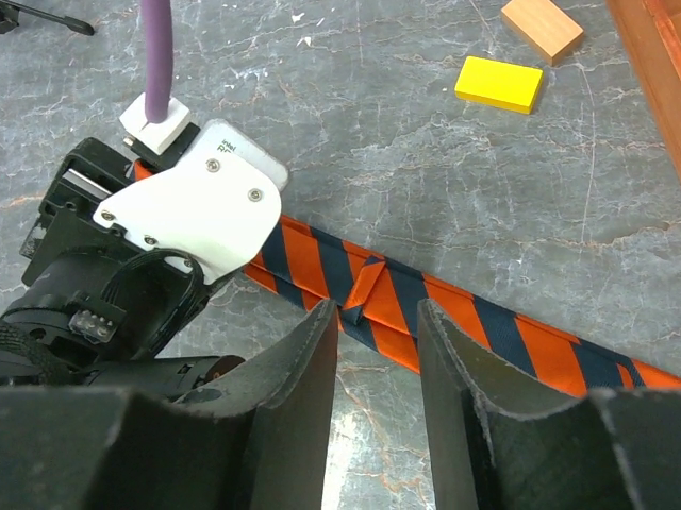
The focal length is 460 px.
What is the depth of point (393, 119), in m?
0.322
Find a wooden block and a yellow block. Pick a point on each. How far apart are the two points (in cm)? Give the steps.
Wooden block: at (535, 31), depth ≈ 28.8 cm
Yellow block: at (495, 84), depth ≈ 29.0 cm
Offset across the image ≈ 4.1 cm
Depth offset = 29.0 - 28.8 = 0.2 cm
Total distance = √(offset across the image² + depth offset²) = √(4.1² + 0.2²) = 4.1 cm
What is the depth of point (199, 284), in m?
0.220
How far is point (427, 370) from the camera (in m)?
0.121
